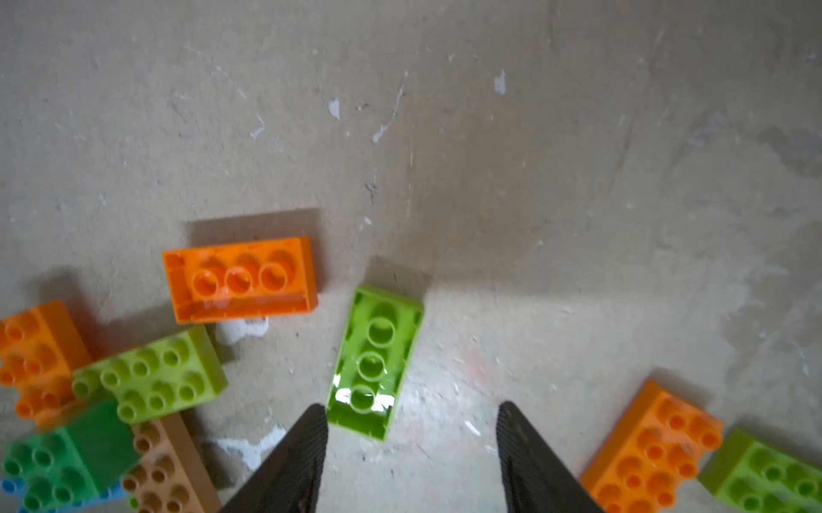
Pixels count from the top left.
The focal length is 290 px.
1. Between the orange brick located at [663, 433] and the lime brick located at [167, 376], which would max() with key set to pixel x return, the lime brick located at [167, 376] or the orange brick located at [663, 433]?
The orange brick.
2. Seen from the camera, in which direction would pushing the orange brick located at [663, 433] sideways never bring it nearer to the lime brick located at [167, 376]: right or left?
Right.
